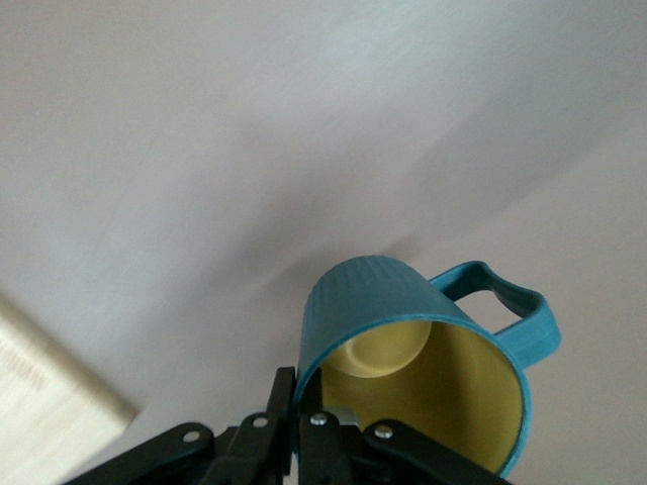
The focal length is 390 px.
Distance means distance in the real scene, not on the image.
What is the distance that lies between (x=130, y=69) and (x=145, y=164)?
0.071 metres

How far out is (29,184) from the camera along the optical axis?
325mm

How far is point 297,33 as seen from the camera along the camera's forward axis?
0.934 feet

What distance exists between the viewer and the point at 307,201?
1.072ft

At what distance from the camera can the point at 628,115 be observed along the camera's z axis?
11.84 inches

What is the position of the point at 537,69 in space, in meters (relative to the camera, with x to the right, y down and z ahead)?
(0.158, -0.131, 0.290)

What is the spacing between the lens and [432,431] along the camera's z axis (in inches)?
7.08

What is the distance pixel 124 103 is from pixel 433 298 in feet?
0.927

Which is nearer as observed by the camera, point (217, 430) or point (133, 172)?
point (133, 172)

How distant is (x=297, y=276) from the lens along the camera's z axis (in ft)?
1.149

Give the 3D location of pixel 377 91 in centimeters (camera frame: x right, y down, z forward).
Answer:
(3.9, -11.6, 29.7)

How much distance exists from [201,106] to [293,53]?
0.268 ft

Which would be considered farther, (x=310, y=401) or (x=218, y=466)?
(x=310, y=401)

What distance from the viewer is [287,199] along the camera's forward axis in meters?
0.327

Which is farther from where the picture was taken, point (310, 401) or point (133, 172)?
point (133, 172)

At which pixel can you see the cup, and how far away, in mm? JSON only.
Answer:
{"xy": [374, 303], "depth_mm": 141}

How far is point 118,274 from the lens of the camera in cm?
35.1

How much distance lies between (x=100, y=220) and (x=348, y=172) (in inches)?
8.51
